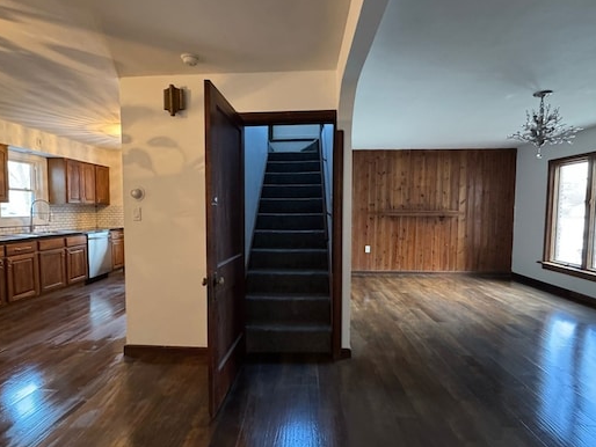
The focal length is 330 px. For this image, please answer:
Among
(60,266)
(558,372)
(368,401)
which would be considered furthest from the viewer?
(60,266)

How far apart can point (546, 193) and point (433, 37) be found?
15.3ft

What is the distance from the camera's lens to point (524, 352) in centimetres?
301

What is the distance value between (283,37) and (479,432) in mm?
2713

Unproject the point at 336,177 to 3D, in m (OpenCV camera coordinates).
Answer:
(0.32, -0.38, 2.76)

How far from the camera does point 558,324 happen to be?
3.78 m

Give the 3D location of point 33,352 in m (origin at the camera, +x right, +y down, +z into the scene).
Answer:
(-2.34, 1.14, 2.86)

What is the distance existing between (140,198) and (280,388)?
1.91 m

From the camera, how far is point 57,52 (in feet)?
7.79

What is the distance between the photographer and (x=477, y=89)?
10.5 feet

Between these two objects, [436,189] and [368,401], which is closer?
[368,401]

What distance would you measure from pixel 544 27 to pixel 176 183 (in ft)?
9.09

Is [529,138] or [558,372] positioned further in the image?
[529,138]

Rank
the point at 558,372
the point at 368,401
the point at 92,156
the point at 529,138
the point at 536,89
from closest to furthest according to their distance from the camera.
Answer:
the point at 368,401
the point at 558,372
the point at 536,89
the point at 529,138
the point at 92,156

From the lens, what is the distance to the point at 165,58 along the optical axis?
2481 mm

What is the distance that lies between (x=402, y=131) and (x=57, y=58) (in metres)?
4.20

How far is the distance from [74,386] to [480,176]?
683 cm

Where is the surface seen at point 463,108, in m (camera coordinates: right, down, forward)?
(1.86, -1.30, 3.80)

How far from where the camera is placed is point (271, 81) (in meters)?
2.77

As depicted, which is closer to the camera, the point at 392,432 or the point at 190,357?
the point at 392,432

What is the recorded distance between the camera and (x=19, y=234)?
464cm

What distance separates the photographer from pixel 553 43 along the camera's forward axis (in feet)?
7.43

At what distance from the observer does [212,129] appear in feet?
6.45
